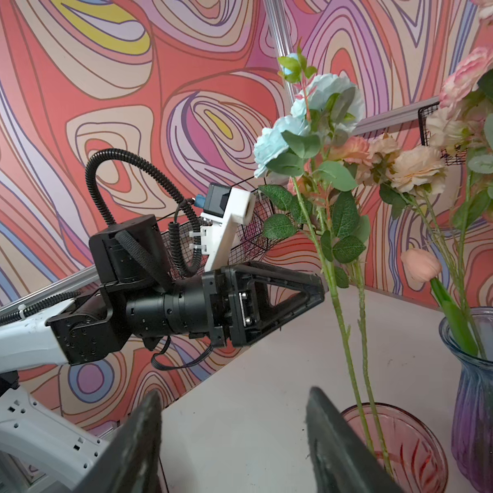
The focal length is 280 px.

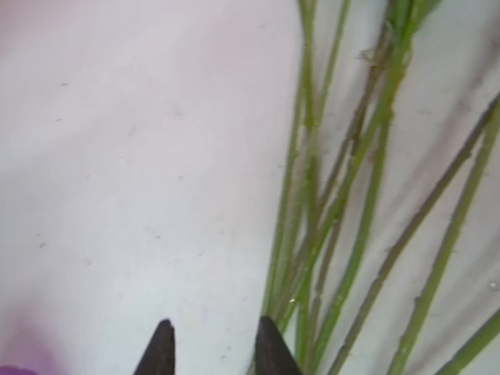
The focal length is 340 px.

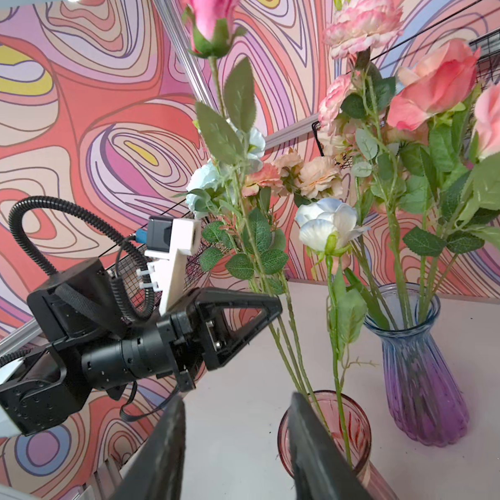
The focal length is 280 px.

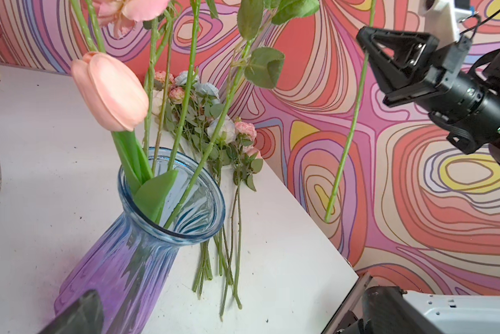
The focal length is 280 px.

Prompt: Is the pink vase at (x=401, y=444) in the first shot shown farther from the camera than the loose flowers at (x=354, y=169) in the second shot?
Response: Yes

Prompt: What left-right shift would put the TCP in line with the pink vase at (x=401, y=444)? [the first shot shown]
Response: Right 17.4 cm

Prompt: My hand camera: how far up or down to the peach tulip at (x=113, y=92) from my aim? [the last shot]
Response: Up 4.2 cm

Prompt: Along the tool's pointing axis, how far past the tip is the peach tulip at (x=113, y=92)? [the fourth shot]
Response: 9.5 cm

